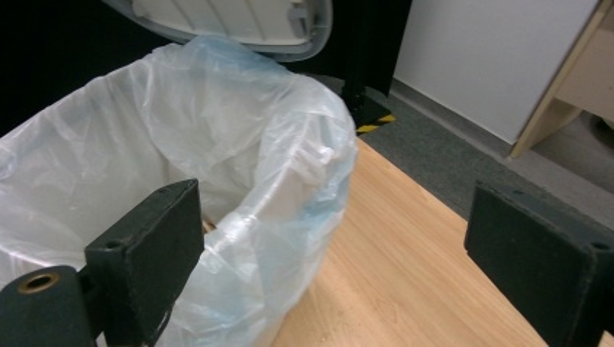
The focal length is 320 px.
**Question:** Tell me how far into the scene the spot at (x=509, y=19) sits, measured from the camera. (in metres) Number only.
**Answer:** 1.195

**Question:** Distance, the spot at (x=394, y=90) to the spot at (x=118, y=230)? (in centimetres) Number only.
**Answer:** 192.5

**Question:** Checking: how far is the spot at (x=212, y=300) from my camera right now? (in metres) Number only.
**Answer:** 0.147

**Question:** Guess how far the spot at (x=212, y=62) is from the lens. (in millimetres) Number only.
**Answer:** 256

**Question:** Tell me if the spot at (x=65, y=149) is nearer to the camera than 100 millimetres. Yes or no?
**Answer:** No.

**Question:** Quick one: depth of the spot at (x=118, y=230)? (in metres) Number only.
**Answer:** 0.066

